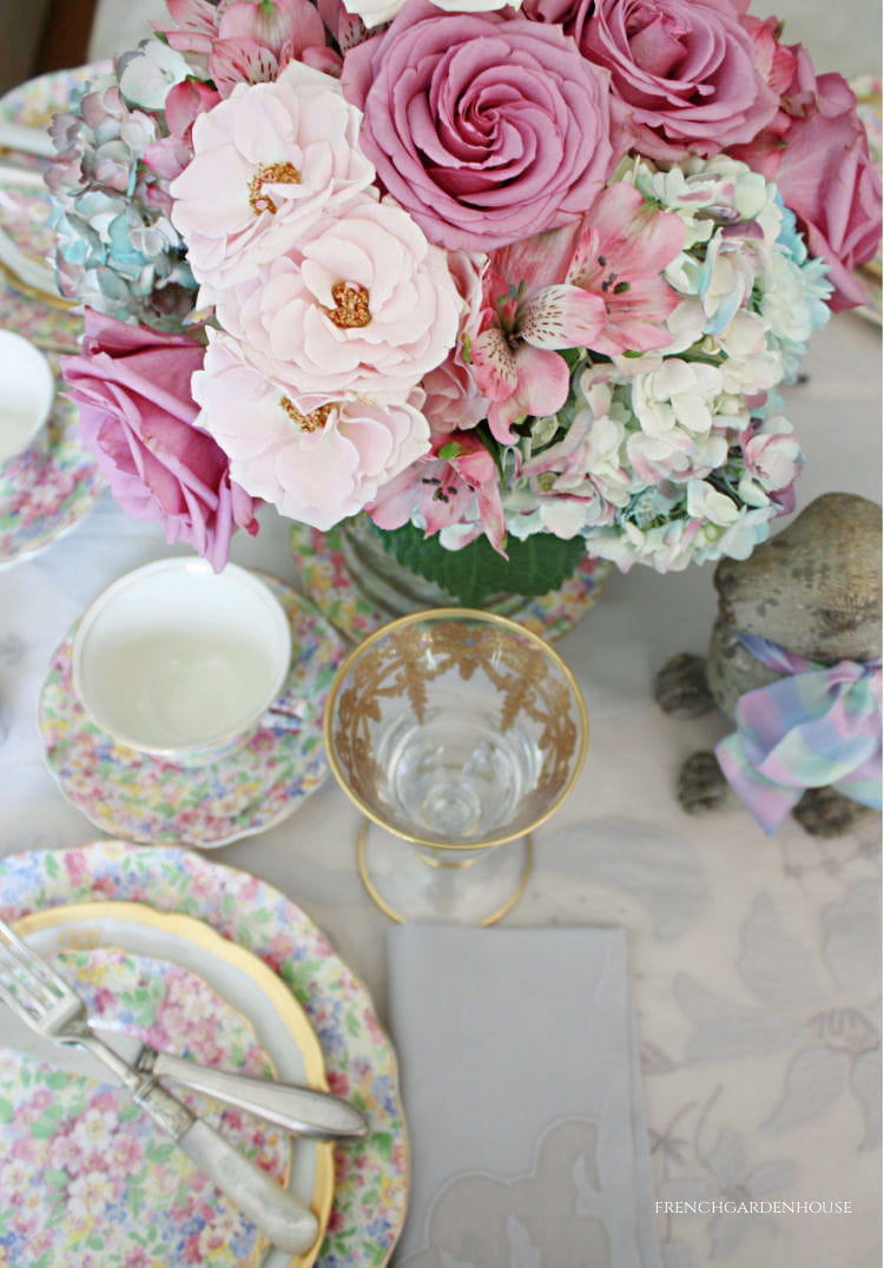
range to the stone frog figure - 0.456 metres
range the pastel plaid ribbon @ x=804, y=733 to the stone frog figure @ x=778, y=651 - 0.032 metres
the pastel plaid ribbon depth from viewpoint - 0.446 metres
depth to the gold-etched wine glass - 0.485 metres
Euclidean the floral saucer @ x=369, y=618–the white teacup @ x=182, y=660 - 0.081 metres
